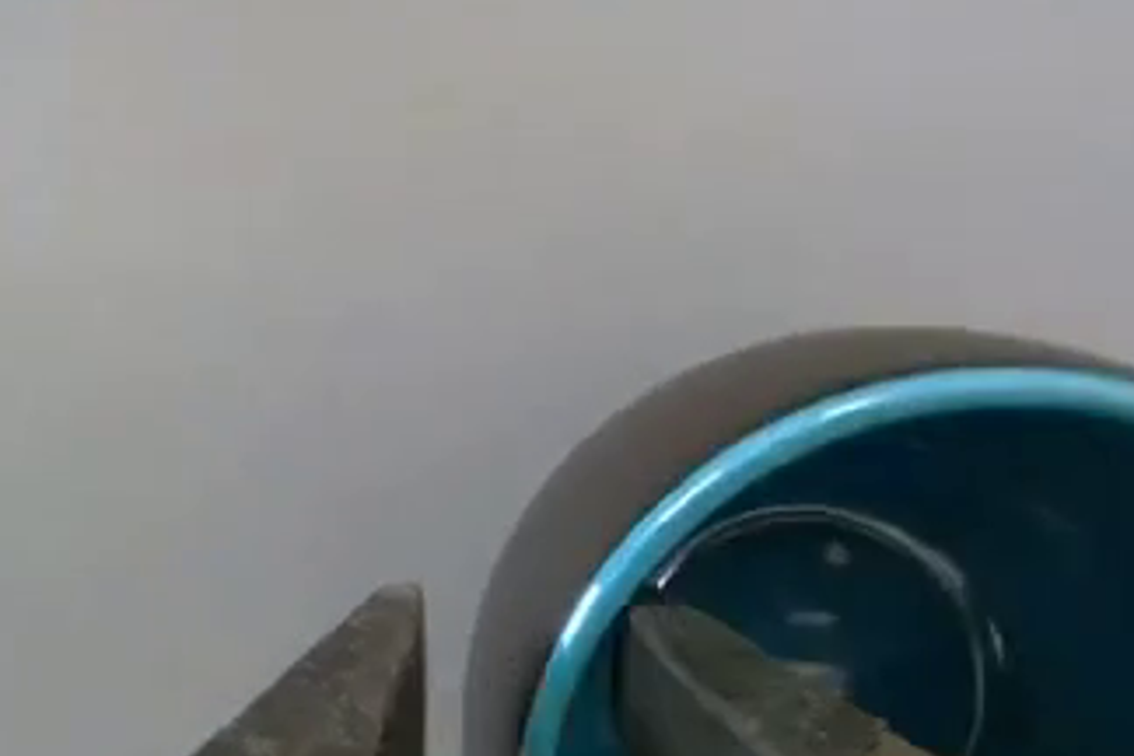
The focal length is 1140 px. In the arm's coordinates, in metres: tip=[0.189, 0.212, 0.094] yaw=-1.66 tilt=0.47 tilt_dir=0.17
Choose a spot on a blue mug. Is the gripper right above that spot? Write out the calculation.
Blue mug: at (967, 666)
Spot straight below the gripper: (544, 592)
Offset right in the image ≈ 0.064 m
Offset up in the image ≈ -0.009 m
Image right, in the arm's axes = (cos(yaw), sin(yaw)) = (cos(-1.66), sin(-1.66)) = (-0.089, -0.996)
Image up, in the arm's axes = (-sin(yaw), cos(yaw)) = (0.996, -0.089)
Move = offset right × image right + offset up × image up = 0.064 × (-0.089, -0.996) + (-0.009) × (0.996, -0.089) = (-0.015, -0.063) m
Goal = tip + move = (0.189, 0.212) + (-0.015, -0.063) = (0.174, 0.149) m
Distance to move = √((-0.015)² + (-0.063)²) = 0.065 m
Lined up (within 0.02 m)? 0.065 ≥ 0.02, so no
